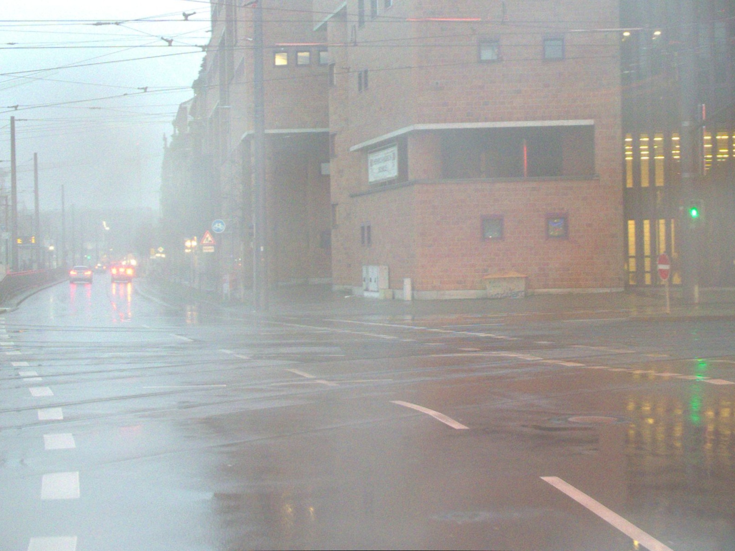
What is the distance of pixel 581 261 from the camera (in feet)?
192

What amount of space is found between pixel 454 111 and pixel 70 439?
151 feet

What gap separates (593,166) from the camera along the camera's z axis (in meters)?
60.6

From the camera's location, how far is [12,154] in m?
50.0

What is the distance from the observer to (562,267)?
192 feet

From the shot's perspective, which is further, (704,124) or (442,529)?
(704,124)

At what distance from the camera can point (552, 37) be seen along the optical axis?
58576mm

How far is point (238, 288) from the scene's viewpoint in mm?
71883

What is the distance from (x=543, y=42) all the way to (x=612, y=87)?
305 cm

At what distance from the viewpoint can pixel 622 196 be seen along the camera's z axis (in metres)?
58.4

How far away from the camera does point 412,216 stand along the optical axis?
6166cm

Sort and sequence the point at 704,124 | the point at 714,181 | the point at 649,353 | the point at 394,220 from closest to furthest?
the point at 649,353 → the point at 704,124 → the point at 714,181 → the point at 394,220

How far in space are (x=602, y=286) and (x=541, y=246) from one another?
2675mm

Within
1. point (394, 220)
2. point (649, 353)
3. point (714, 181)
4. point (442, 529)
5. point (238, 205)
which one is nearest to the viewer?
point (442, 529)

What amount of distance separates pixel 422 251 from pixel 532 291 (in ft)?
16.1

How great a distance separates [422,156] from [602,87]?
290 inches

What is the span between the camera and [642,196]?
194 ft

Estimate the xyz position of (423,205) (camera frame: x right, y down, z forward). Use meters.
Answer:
(2.14, -2.64, 59.94)

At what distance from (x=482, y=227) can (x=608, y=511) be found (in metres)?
49.6

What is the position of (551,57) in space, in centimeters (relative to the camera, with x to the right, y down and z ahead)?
(686, -807, 5853)

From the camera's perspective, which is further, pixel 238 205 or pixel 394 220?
pixel 238 205

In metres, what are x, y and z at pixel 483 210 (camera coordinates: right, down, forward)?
(4.35, -2.39, 58.92)

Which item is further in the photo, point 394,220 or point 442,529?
point 394,220
